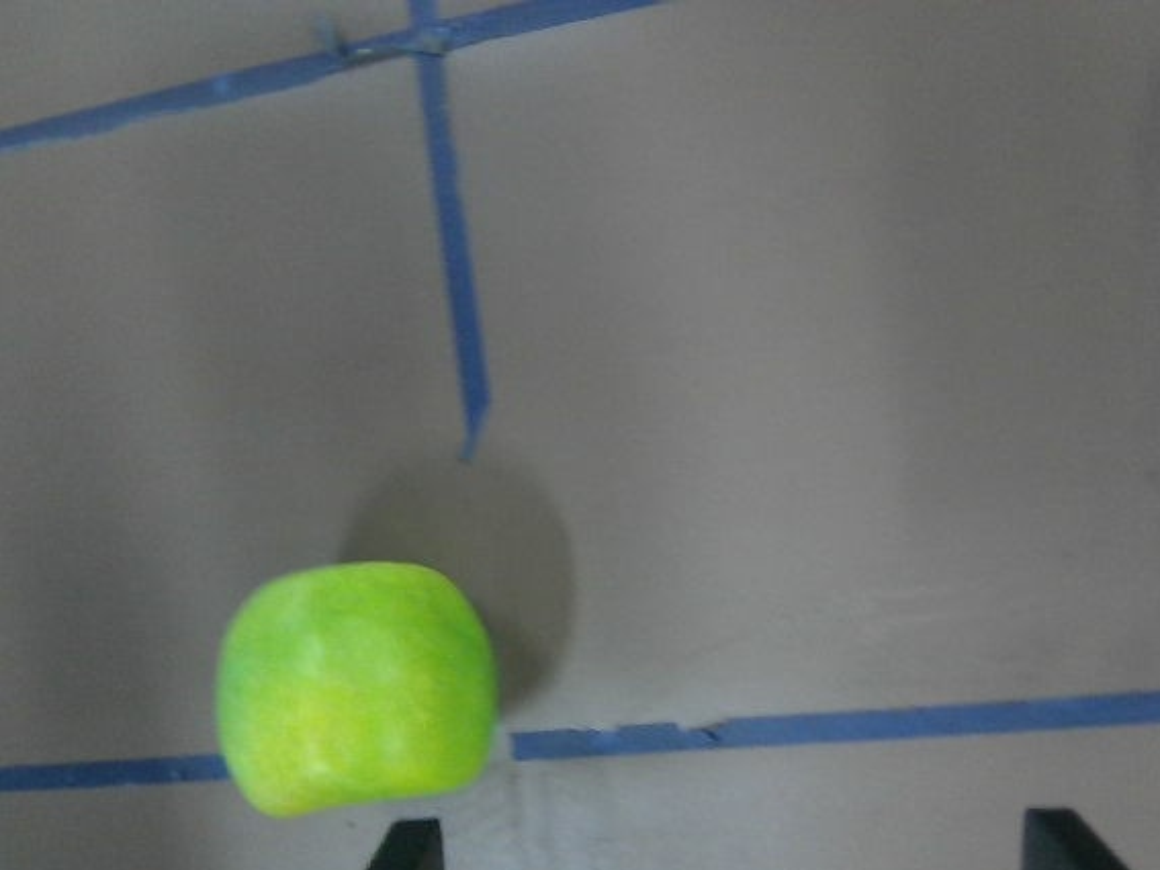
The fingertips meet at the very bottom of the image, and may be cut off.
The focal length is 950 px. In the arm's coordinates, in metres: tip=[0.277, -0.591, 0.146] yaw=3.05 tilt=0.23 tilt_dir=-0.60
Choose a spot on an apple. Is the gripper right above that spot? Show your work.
Apple: at (354, 676)
Spot straight below the gripper: (788, 668)
Gap right in the image ≈ -0.115 m
Gap up in the image ≈ 0.008 m
Image right, in the arm's axes = (cos(yaw), sin(yaw)) = (cos(3.05), sin(3.05)) = (-0.996, 0.091)
Image up, in the arm's axes = (-sin(yaw), cos(yaw)) = (-0.091, -0.996)
Move = gap right × image right + gap up × image up = -0.115 × (-0.996, 0.091) + 0.008 × (-0.091, -0.996) = (0.114, -0.018) m
Goal = tip + move = (0.277, -0.591) + (0.114, -0.018) = (0.391, -0.609) m
Length of the move = √(0.114² + (-0.018)²) = 0.115 m
Lined up (within 0.02 m)? 0.115 ≥ 0.02, so no
